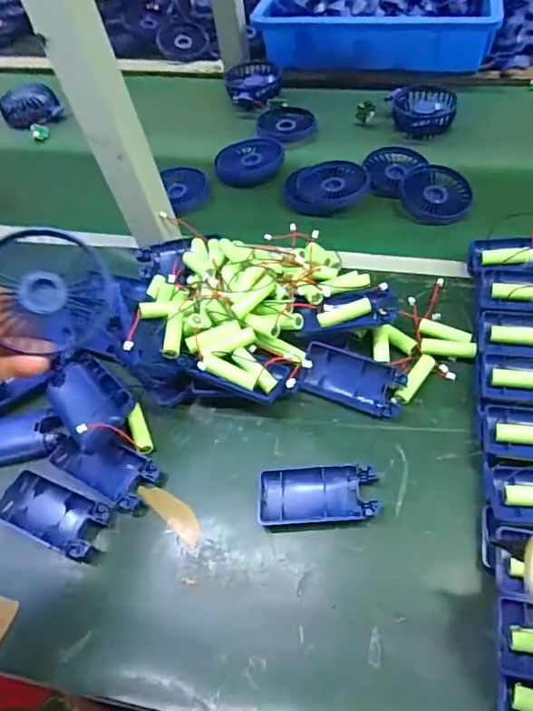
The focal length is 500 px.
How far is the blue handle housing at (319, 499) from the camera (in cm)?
40.5
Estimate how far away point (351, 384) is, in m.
0.45
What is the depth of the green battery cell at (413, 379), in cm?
45.4
